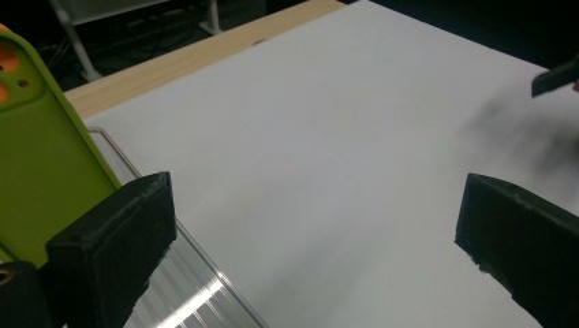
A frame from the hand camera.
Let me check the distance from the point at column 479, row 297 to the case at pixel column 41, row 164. About 32.0cm
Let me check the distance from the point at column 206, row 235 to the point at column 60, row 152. About 11.6cm
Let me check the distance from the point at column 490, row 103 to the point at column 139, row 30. About 202.9cm
